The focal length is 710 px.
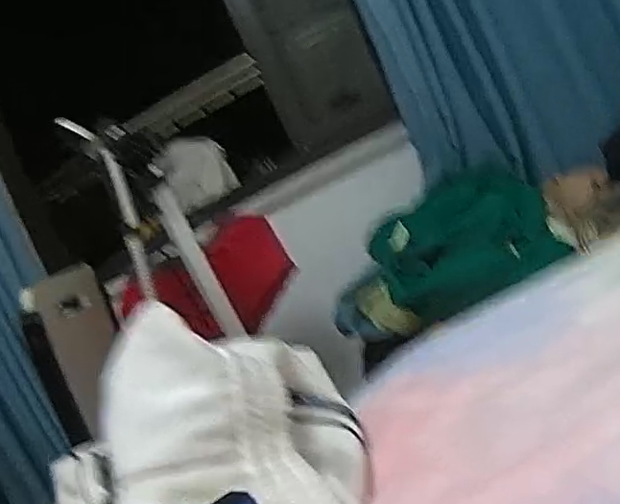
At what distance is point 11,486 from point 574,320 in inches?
77.62

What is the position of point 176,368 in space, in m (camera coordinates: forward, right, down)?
(0.464, -0.090, 0.073)

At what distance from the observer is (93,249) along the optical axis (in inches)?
95.88

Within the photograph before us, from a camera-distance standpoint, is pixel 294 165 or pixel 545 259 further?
pixel 294 165

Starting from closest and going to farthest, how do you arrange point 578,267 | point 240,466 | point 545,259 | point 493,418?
1. point 240,466
2. point 493,418
3. point 578,267
4. point 545,259

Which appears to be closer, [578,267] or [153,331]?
[153,331]

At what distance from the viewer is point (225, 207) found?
205.0 cm

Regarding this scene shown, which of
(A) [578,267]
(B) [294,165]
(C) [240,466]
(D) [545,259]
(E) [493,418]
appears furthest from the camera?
(B) [294,165]

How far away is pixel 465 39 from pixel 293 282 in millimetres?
785

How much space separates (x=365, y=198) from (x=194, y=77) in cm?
76.3

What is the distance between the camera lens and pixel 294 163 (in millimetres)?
1991

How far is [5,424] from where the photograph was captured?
80.17 inches

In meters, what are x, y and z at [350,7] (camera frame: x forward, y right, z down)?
(1.994, 0.090, -0.705)

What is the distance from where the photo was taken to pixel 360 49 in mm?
2029

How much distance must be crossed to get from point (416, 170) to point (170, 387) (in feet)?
5.034

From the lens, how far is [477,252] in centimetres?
144.3

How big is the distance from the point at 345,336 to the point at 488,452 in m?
1.243

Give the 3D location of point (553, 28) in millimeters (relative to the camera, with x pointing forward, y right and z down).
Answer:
(1783, 620, -614)

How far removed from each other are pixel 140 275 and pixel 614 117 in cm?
128.8

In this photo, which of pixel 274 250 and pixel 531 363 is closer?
pixel 531 363

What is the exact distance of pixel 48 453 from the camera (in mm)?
2030

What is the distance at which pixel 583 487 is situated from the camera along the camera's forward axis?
395 mm

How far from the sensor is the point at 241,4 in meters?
2.036
